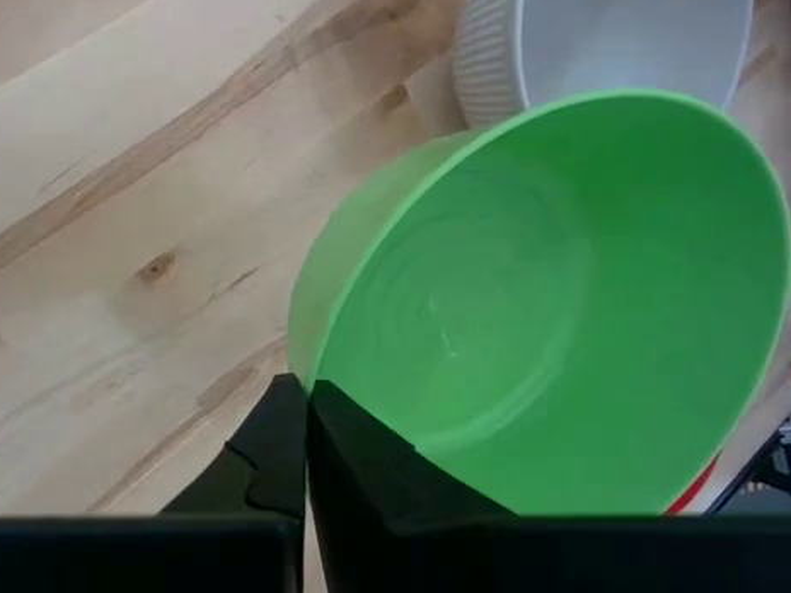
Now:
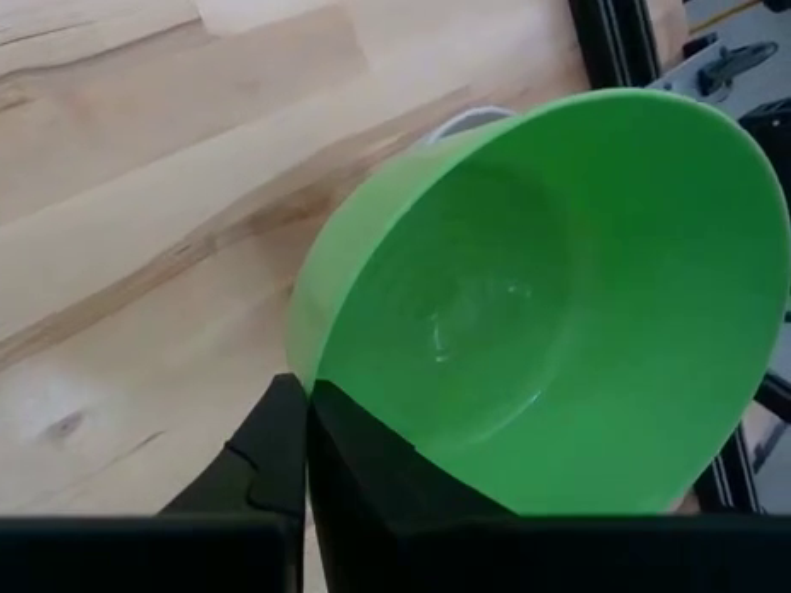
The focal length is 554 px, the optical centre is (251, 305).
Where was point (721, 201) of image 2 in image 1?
moved
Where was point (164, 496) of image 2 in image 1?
[263, 336]
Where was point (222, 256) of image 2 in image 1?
[303, 70]
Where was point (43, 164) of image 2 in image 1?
out of view
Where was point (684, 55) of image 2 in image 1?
out of view
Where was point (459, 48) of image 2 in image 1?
out of view
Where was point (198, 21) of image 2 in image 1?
out of view
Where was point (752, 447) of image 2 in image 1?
out of view
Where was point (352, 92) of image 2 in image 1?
out of view
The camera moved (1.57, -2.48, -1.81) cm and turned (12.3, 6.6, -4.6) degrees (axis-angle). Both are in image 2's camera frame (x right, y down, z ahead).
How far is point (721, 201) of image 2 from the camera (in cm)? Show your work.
In image 1: it moved, so can't triangulate
Depth by eye ≈ 12.1 cm
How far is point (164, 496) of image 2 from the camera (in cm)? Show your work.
In image 1: (263, 336)
Lens distortion: small
Corrected for the turn = (263, 336) rotated by (-12.3, -6.6, 4.6) degrees = (191, 457)
Disparity in y = 457 - 496 = -39 px
Pixels from centre = 457 - 305 = 152 px
Depth = (focal length · move down - pixels from centre · move ahead) / disparity = (554 · (-2.48) - 152 · (-1.81)) / (-39) = (-1373.92 - (-275.12)) / (-39) = -1098.8 / (-39) = 28.2 cm
